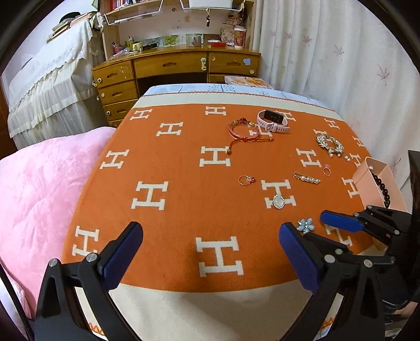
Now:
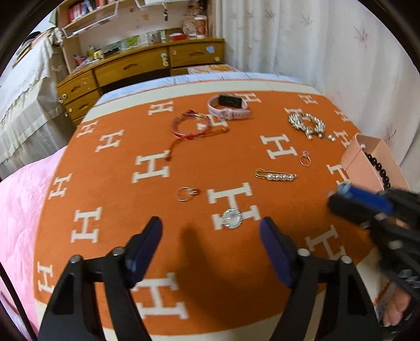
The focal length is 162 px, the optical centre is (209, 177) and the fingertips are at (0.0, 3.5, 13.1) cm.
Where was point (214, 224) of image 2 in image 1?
[266, 204]
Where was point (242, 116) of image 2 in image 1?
[284, 131]
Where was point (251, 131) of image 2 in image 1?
[289, 143]
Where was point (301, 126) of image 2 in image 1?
[325, 145]
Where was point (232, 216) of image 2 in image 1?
[278, 200]
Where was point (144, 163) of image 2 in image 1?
[207, 153]
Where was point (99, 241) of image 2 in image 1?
[167, 209]
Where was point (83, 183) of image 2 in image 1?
[145, 160]
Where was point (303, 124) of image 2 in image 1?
[327, 144]
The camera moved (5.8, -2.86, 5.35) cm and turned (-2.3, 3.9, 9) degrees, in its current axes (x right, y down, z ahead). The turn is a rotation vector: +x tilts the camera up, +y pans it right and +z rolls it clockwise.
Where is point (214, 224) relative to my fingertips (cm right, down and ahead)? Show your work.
Same point in image 1: (266, 204)
Lens distortion: too large to triangulate
Estimated depth ≈ 14.8 cm
Right of the camera = (x - centre x) · depth / focal length = (214 - 209) · 14.8 / 162 = 0.5 cm
Down from the camera = (y - centre y) · depth / focal length = (224 - 177) · 14.8 / 162 = 4.3 cm
From the fingertips = (right, down, depth) - fingertips = (0.5, 4.3, 14.8) - (0.0, 3.5, 13.1) = (0.5, 0.8, 1.7) cm
Between the fingers? maybe
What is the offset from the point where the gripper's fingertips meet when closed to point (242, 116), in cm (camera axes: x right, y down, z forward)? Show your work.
Same point in image 1: (284, 131)
Lens distortion: too large to triangulate
Estimated depth ≈ 24.1 cm
Right of the camera ≈ 5.4 cm
Down from the camera ≈ -9.8 cm
From the fingertips = (right, down, depth) - fingertips = (5.4, -9.8, 24.1) - (0.0, 3.5, 13.1) = (5.4, -13.3, 11.0) cm
Between the fingers? no
